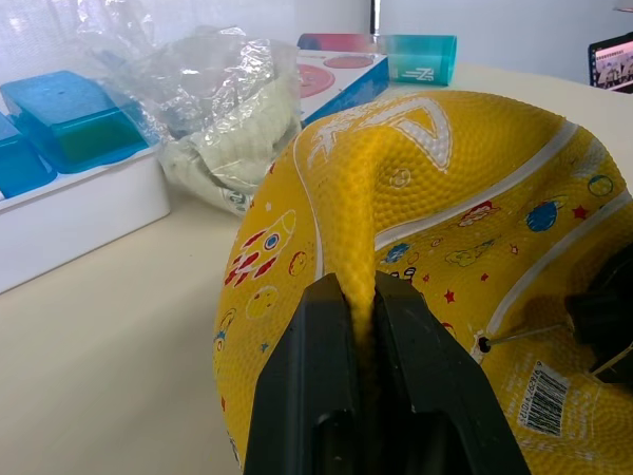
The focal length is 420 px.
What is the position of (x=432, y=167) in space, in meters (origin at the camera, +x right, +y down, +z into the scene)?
(0.032, -0.019, 0.116)

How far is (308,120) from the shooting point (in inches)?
15.50

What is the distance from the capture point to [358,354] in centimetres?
7.6

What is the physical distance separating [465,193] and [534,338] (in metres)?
0.09

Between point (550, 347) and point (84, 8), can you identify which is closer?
point (550, 347)

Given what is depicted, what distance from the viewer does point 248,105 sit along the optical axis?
330mm

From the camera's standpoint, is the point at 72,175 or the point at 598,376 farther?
the point at 72,175

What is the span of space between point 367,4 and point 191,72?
60.4 centimetres

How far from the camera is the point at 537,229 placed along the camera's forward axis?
0.539ft

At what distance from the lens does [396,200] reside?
4.59 inches

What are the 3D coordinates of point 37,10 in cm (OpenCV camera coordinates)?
(-28.8, -23.5, 42.2)

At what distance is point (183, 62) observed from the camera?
0.33 meters

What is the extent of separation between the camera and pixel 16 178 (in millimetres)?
272

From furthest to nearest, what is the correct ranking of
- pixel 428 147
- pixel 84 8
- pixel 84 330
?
pixel 84 8 → pixel 84 330 → pixel 428 147

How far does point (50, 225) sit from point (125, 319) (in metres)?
0.10

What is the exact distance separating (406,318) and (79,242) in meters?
0.31

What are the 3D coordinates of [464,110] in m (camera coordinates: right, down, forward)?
(0.044, -0.037, 0.123)

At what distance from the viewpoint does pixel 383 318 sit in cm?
7.4

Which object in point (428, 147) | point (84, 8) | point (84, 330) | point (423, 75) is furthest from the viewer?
point (423, 75)

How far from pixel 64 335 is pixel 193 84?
19.6 cm

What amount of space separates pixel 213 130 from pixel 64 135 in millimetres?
103

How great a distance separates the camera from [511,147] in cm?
13.2

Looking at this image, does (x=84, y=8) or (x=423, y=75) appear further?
(x=423, y=75)
